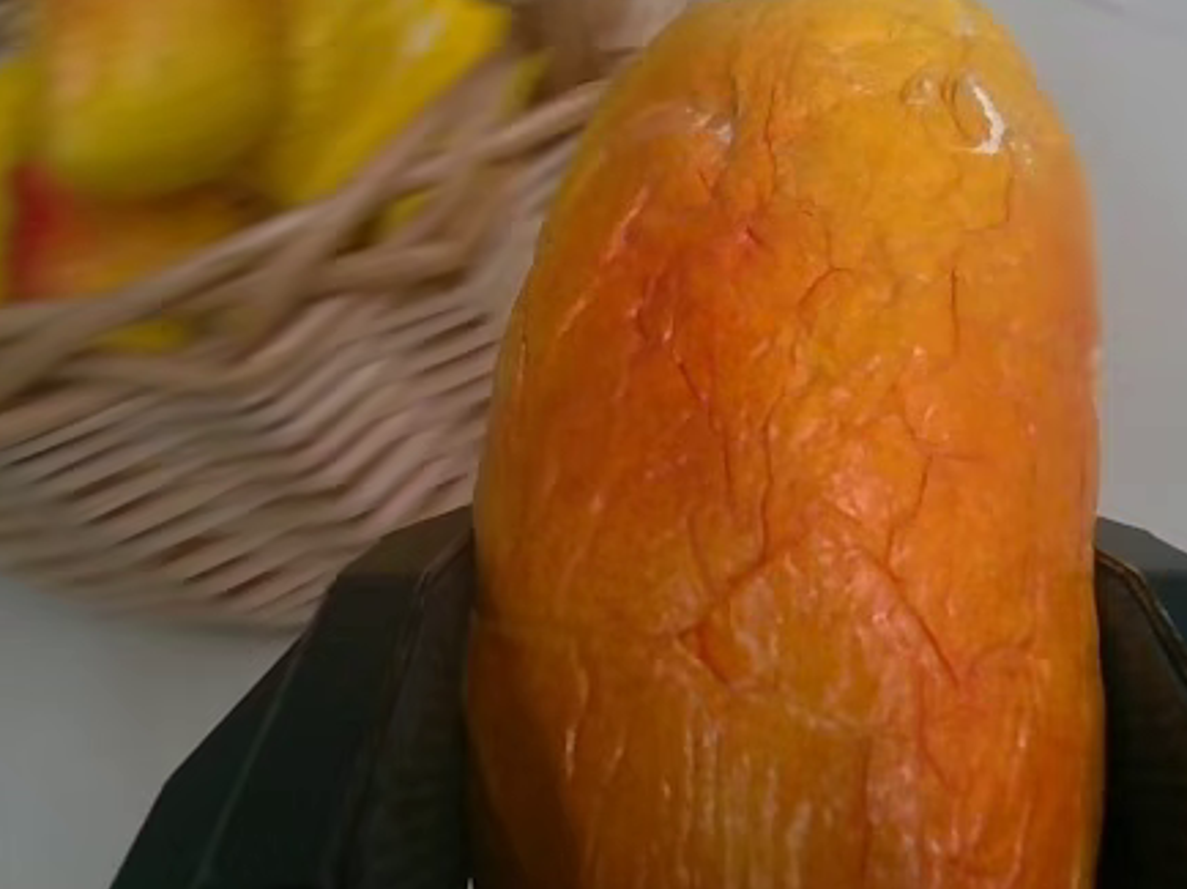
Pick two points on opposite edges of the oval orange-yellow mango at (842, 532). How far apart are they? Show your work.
Real size ≈ 4.3 cm
Edges: (477, 532), (1089, 532)
Size in pixels = 1089 - 477 = 612 px
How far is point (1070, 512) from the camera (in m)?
0.07
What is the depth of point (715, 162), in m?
0.08
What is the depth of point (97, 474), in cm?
15.3
